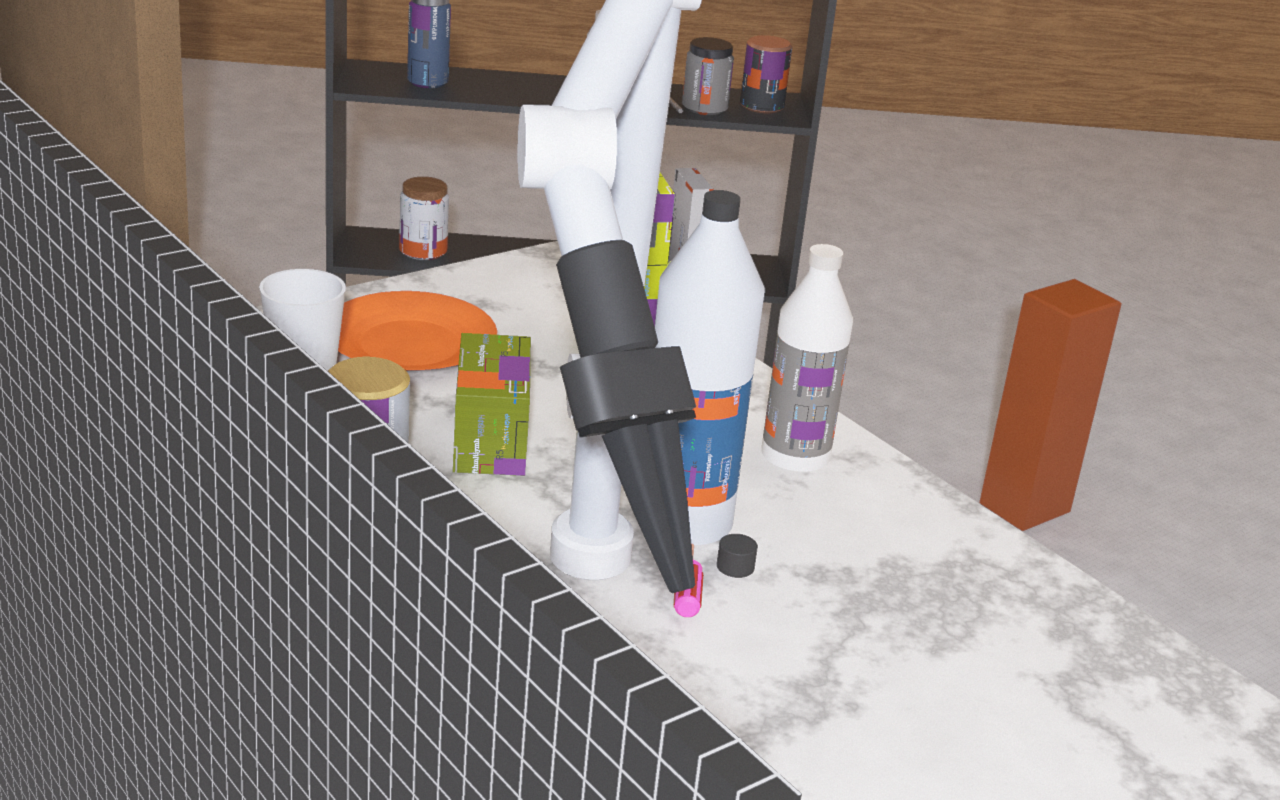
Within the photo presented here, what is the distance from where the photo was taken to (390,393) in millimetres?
1496

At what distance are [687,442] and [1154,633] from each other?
42.6 cm

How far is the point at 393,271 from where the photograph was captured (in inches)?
114.28

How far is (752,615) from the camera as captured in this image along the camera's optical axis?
1.442 meters

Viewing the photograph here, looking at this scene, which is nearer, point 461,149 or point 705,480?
point 705,480

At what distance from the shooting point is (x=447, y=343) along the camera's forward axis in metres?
1.808

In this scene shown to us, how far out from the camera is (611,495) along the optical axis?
4.731ft

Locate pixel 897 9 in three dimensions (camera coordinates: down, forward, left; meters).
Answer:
(-1.043, 4.643, -0.688)

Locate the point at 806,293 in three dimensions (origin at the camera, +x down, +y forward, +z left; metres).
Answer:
(-0.097, 1.582, -0.152)

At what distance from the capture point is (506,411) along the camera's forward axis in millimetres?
1566

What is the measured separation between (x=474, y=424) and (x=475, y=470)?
49 millimetres

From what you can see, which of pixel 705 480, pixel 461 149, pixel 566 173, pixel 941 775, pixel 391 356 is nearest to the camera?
pixel 566 173

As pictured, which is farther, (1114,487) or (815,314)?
(1114,487)

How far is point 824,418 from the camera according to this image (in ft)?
5.344

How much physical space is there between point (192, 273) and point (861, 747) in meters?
0.627

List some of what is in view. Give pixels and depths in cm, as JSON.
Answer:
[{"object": "plate", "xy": [410, 328], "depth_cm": 183.0}, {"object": "bottle", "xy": [715, 356], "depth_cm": 143.5}]

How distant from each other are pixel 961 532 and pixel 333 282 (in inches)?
25.14

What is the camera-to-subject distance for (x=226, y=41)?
4646 millimetres
